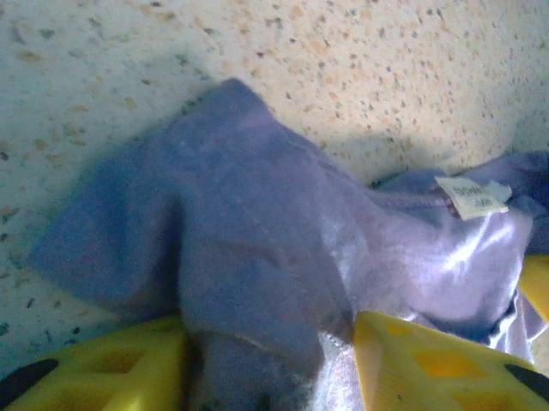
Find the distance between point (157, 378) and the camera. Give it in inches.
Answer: Approx. 2.4 in.
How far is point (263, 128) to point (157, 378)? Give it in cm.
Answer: Approx. 6.1 cm.
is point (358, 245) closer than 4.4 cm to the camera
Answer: No.
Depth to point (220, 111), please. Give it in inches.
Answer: Approx. 3.3 in.
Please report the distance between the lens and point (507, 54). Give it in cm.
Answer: Approx. 17.3 cm.
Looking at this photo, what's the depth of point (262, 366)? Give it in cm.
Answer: Approx. 7.1 cm.
